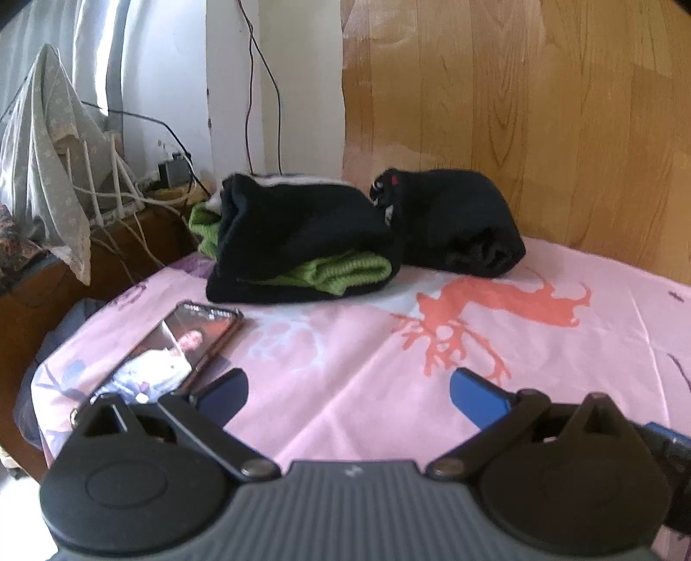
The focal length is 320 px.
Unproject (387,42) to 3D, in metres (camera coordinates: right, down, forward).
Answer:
(0.055, -0.413, 0.402)

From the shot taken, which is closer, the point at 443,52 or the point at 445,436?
the point at 445,436

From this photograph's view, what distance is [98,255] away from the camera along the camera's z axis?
1.284 ft

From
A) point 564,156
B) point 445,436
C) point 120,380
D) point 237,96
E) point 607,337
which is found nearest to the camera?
point 445,436

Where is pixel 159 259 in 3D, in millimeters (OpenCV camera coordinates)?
(-344, -65, 494)

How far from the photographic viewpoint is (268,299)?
275 mm

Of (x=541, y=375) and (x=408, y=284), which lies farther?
(x=408, y=284)

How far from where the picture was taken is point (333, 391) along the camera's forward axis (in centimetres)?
19.2

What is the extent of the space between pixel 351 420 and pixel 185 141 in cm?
59.0

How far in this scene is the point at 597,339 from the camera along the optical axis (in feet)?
0.708

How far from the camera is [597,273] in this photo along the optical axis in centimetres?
33.1

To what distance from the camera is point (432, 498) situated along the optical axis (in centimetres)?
4.9

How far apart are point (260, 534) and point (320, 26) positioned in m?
0.652

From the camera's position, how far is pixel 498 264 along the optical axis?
30.1 cm

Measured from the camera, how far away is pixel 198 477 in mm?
51

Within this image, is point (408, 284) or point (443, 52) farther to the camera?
point (443, 52)

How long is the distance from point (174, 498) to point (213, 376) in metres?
0.174

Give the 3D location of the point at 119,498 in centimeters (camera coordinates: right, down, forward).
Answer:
(-4.4, 3.8, 3.9)

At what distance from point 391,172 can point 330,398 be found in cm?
29.5

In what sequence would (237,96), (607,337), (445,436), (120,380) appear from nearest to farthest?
(445,436)
(120,380)
(607,337)
(237,96)

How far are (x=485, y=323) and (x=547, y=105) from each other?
0.368 meters

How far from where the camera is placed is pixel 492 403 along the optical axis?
0.101 m

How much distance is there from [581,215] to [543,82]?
8.39 inches
